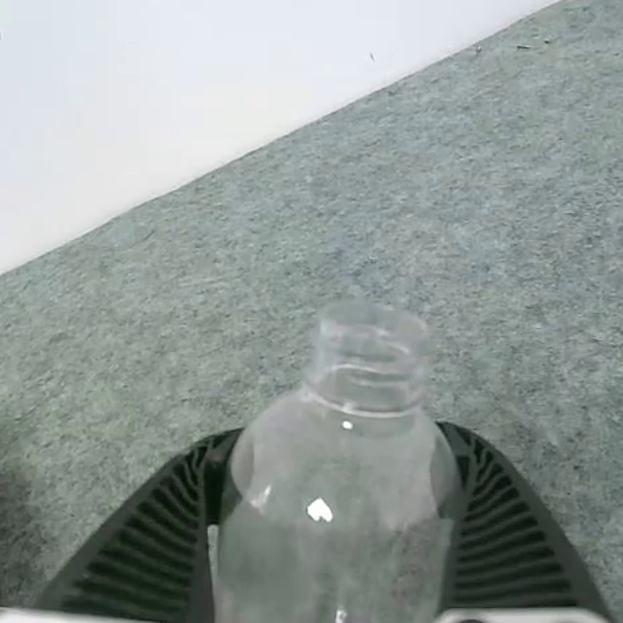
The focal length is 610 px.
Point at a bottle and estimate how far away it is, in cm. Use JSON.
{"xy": [343, 484], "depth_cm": 11.1}
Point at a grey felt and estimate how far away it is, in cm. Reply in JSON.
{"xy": [553, 197], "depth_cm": 29.0}
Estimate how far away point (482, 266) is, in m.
0.273
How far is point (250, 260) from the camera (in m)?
0.310
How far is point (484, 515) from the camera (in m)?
0.101
